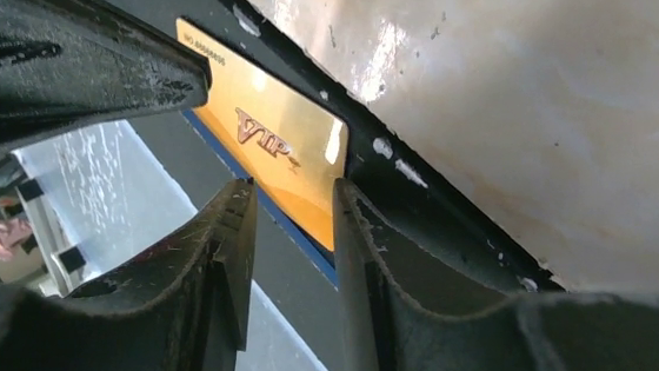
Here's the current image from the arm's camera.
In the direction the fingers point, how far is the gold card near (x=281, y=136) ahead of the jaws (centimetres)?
2.0

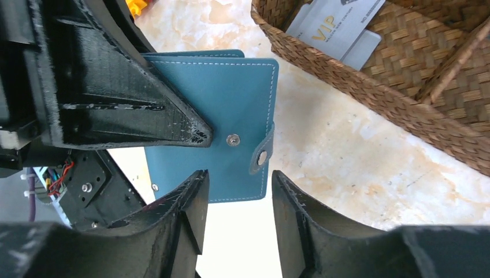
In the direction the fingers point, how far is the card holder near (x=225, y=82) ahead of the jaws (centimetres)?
3.8

